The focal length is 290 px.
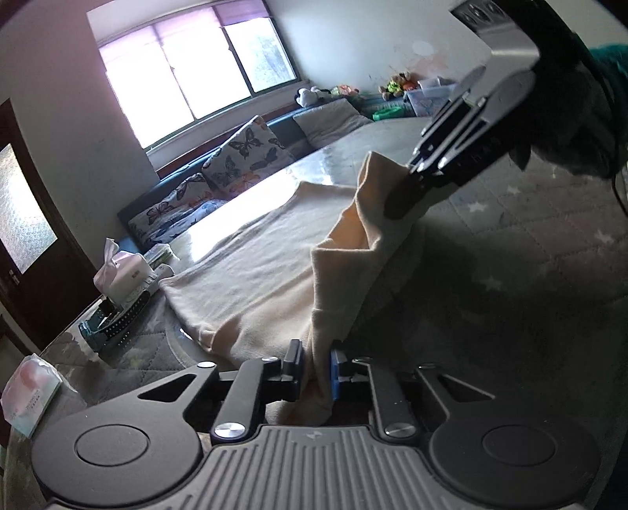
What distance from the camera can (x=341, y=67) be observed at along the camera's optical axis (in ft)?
8.092

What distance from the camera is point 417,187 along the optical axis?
0.188m

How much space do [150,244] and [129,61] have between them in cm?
209.7

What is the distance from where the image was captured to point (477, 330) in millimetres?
163

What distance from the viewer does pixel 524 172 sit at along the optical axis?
28.8 centimetres

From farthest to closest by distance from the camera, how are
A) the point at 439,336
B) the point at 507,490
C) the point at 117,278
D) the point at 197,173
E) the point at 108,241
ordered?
the point at 197,173 → the point at 108,241 → the point at 117,278 → the point at 439,336 → the point at 507,490

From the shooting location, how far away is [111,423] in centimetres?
5.1

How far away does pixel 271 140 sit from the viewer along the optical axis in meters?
2.040

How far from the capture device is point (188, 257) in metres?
0.450

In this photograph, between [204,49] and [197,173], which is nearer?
[197,173]

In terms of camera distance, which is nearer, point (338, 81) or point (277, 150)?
point (277, 150)

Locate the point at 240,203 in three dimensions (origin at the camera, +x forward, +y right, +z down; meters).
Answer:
(0.575, -0.156, -0.152)

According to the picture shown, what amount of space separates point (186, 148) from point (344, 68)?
179.4 cm

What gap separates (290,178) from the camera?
1.932 ft

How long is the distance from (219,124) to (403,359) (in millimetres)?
2986

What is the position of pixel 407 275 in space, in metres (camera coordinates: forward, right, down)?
(0.226, 0.073, -0.001)

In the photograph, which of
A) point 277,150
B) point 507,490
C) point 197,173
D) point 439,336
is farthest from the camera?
point 277,150

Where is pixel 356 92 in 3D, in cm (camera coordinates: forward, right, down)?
(249.4, 41.3, -184.8)

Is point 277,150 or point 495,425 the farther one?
point 277,150

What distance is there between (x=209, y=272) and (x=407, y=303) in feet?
0.887

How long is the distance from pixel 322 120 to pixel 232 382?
2525 millimetres

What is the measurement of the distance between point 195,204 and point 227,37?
7.321ft

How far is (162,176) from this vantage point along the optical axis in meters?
2.021
